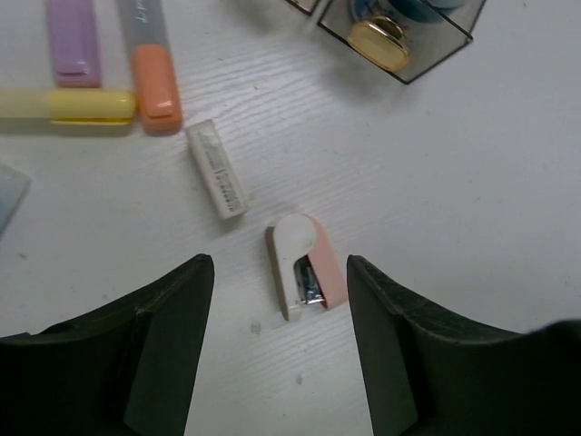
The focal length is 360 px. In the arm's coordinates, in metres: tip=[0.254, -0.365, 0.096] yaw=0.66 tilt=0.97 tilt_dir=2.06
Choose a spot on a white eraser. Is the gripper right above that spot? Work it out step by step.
White eraser: at (229, 197)
Going straight down, the gripper lands at: (253, 256)
Offset right in the image: about -0.018 m
Offset up in the image: about 0.033 m
Image right, in the arm's axes = (cos(yaw), sin(yaw)) = (cos(0.66), sin(0.66)) = (0.790, 0.613)
Image up, in the arm's axes = (-sin(yaw), cos(yaw)) = (-0.613, 0.790)
Move = offset right * image right + offset up * image up = -0.018 * (0.790, 0.613) + 0.033 * (-0.613, 0.790) = (-0.034, 0.015) m
Target = tip + move = (0.254, -0.365) + (-0.034, 0.015) = (0.220, -0.350) m
Distance to move = sqrt((-0.034)^2 + 0.015^2) = 0.037 m
Lined up (within 0.02 m)? 0.037 >= 0.02, so no
